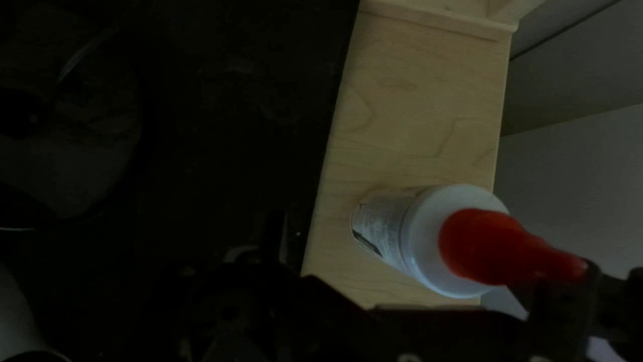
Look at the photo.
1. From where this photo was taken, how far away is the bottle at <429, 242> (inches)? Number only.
4.9
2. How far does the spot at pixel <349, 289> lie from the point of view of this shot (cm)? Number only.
22.4
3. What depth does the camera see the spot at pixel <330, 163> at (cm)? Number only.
22.4
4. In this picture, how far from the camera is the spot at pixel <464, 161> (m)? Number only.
0.238
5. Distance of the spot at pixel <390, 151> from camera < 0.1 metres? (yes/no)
No
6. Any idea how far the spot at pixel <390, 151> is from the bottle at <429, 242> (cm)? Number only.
11.2
